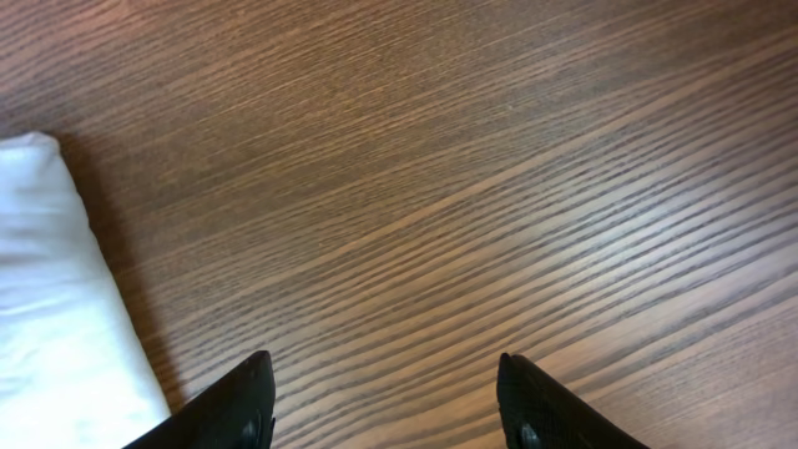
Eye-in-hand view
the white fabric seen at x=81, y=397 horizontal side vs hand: left
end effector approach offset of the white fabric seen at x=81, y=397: 6 cm
